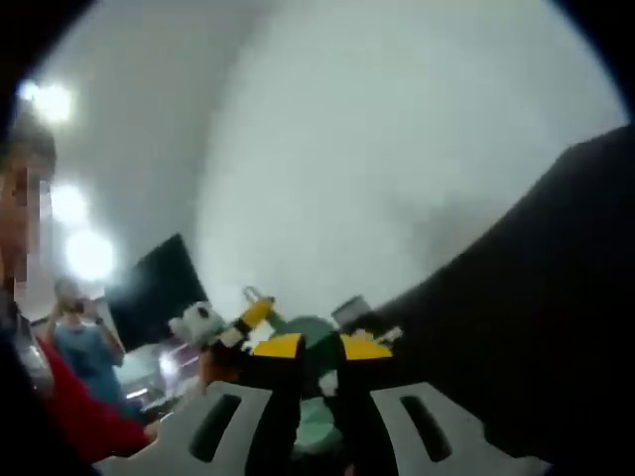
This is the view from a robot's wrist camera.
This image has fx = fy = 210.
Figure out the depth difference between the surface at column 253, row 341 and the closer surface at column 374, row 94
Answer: 115.7 cm.
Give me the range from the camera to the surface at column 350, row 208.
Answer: 71.1 cm.
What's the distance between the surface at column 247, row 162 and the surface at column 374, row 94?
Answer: 78.1 cm.
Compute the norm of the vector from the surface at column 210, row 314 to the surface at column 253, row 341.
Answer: 164.4 cm.
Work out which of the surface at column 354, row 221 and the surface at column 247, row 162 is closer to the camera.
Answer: The surface at column 354, row 221.
